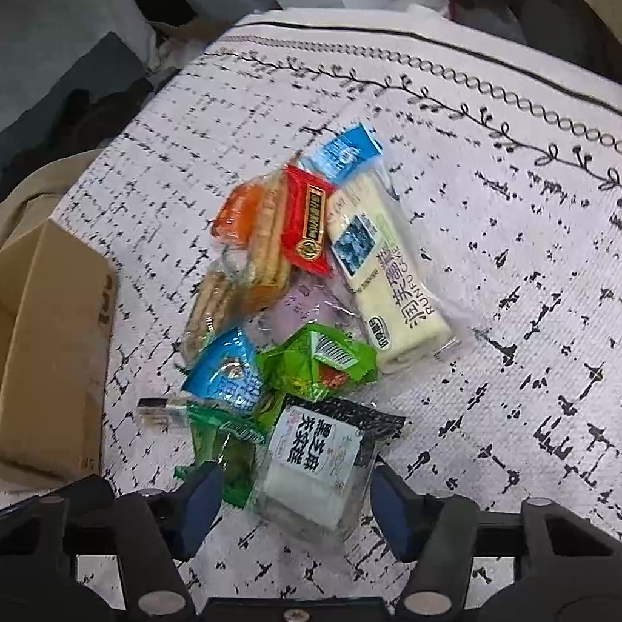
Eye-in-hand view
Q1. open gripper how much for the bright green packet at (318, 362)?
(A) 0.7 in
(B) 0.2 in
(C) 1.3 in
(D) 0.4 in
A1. C

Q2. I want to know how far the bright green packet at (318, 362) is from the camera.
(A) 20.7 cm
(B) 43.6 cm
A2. A

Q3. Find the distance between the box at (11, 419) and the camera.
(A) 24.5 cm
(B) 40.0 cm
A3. A

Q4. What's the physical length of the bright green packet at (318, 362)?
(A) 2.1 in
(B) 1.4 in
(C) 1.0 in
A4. A

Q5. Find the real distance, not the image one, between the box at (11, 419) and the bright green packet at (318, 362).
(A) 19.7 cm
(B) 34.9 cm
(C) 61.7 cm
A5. A

